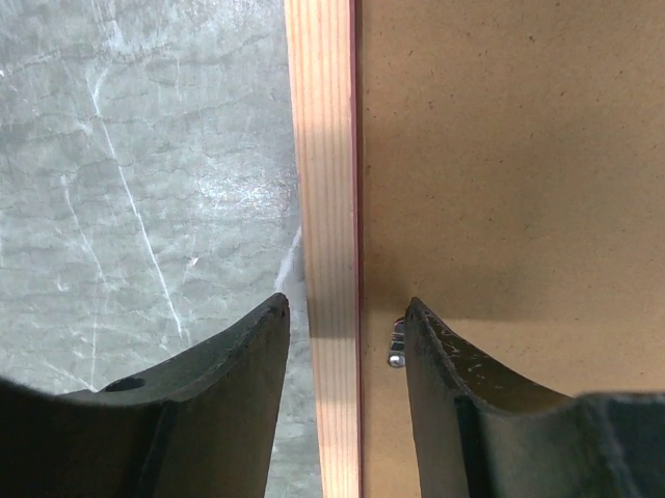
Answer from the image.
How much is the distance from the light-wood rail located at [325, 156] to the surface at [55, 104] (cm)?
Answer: The distance is about 9cm.
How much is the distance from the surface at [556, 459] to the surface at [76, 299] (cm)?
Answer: The distance is about 19cm.
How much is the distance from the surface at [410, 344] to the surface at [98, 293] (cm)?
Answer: The distance is about 12cm.
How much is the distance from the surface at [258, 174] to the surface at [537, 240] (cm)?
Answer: The distance is about 9cm.
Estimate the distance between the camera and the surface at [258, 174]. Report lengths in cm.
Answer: Looks like 15cm.
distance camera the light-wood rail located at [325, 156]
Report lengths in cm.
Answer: Looks like 13cm.
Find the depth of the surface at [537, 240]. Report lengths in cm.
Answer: Looks like 14cm.
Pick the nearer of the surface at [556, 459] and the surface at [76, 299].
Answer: The surface at [556, 459] is nearer the lens.
